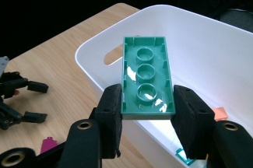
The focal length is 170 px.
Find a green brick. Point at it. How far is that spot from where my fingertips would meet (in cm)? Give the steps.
Where the fingertips would meet: at (146, 103), depth ≈ 11.2 cm
Green brick: at (146, 82), depth ≈ 11.2 cm
Ahead = object depth − fingertip depth = 11.2 − 11.2 = 0.0 cm
Right of the fingertips ≈ 0.0 cm
Down from the fingertips ≈ -1.3 cm
Straight-line distance = √(ahead² + right² + down²) = √(0.0² + 0.0² + (-1.3)²) = 1.3 cm
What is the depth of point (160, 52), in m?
0.14
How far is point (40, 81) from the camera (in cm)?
42.1
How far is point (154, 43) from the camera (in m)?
0.14
